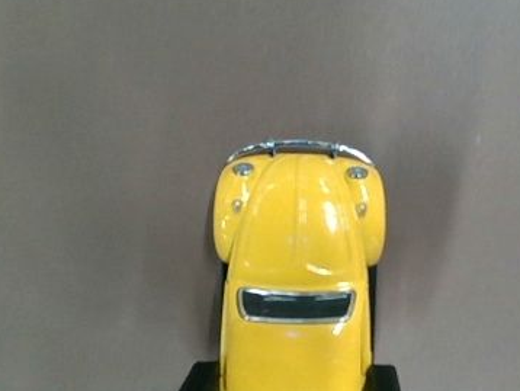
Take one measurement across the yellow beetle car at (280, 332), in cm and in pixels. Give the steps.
Physical size ~ 3.9 cm
Edges: (221, 332), (371, 332)
Size in pixels = 371 - 221 = 150 px
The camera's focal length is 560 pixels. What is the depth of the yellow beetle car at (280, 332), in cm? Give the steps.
Distance = focal length * physical size / size in pixels = 560 * 3.9 / 150 = 14.6 cm
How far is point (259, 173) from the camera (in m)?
0.153
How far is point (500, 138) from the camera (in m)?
0.173
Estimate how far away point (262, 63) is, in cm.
16.7
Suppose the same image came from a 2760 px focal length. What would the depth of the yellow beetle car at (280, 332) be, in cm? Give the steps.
Distance = focal length * physical size / size in pixels = 2760 * 3.9 / 150 = 71.8 cm
